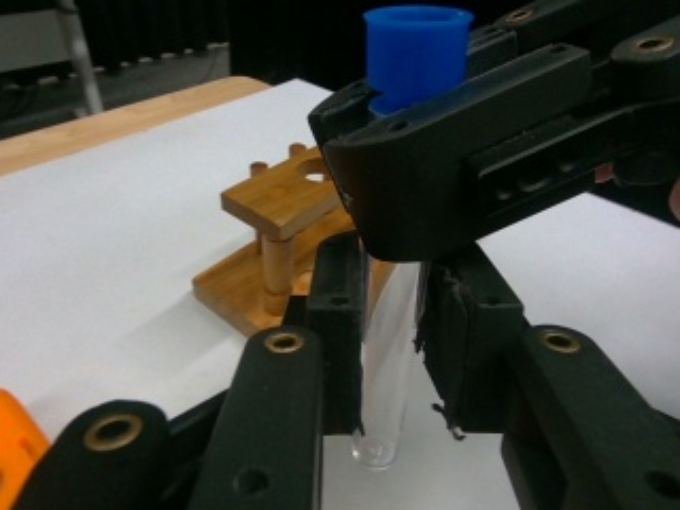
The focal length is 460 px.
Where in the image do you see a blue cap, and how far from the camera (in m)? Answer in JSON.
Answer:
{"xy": [415, 54], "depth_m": 0.068}

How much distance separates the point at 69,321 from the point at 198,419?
21.7 centimetres

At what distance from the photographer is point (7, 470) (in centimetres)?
14.1

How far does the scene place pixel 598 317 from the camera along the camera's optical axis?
278 millimetres

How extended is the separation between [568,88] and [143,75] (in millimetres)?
2394

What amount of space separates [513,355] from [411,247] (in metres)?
0.024

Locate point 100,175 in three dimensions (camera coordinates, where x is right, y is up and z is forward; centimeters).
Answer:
(-18.2, 6.1, 35.5)

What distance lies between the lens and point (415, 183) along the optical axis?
0.071 m

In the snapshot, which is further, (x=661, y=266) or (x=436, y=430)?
(x=661, y=266)

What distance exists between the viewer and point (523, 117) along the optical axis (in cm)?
6.8

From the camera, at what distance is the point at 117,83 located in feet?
6.661

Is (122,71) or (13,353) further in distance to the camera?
(122,71)

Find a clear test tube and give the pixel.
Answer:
(387, 368)

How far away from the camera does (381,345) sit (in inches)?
3.48

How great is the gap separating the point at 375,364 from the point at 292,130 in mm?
377

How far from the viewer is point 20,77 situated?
6.068 feet

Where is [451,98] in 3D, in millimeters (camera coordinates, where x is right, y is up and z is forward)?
(17, 24, 70)

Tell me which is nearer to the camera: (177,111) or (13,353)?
(13,353)

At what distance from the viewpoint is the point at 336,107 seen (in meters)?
0.085
